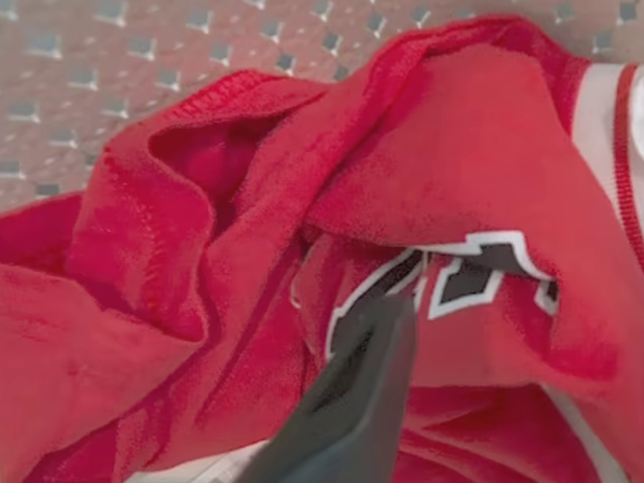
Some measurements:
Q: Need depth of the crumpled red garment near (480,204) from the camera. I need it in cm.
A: About 13.4 centimetres
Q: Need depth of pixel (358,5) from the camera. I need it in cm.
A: About 15.6 centimetres
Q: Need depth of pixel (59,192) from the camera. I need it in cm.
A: About 16.9 centimetres
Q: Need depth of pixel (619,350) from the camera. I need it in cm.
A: About 12.1 centimetres
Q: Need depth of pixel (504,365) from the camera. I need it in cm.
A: About 12.7 centimetres
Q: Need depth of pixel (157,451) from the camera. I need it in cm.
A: About 17.3 centimetres
